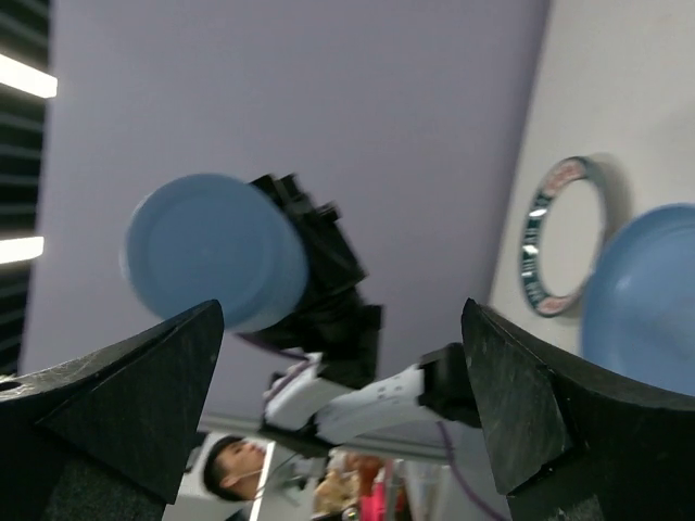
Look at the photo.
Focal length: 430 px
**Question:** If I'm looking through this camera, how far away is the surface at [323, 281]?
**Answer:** About 31.4 cm

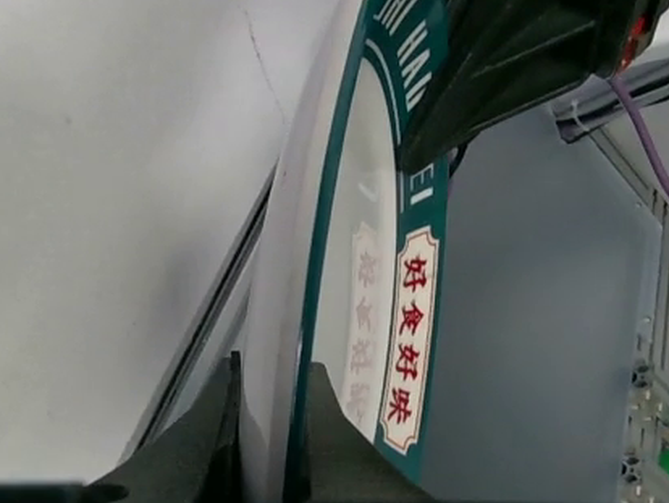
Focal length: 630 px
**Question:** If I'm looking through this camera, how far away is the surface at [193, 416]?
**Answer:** About 10.3 cm

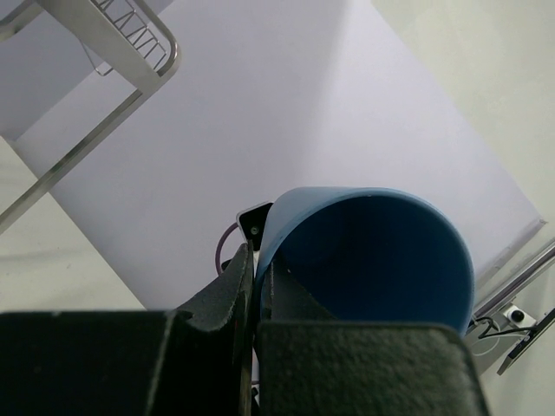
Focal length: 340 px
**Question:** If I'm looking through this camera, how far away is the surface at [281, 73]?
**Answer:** About 80.9 cm

